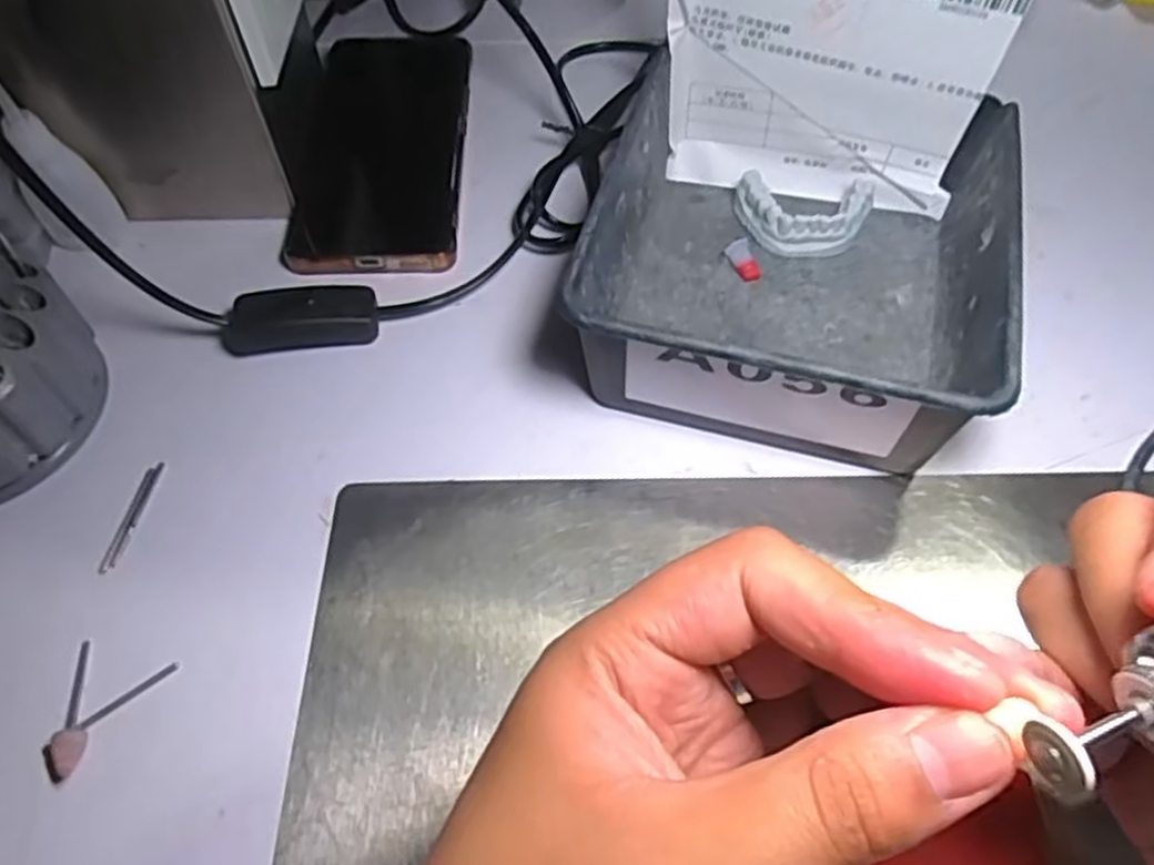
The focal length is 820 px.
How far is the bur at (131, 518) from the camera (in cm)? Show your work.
Endpoints: (160, 462), (104, 573)
True size ≈ 4.7 cm
Size in the image = √((160 - 104)² + (573 - 462)²) = 124 px
Depth = focal length × true size / size in the image = 820 × 4.7 / 124 = 31.1 cm
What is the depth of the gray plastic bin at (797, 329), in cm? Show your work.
Endpoints: (557, 293), (1022, 290)
True size ≈ 19.1 cm
Size in the image = √((1022 - 557)² + (293 - 290)²) = 465 px
Depth = focal length × true size / size in the image = 820 × 19.1 / 465 = 33.7 cm
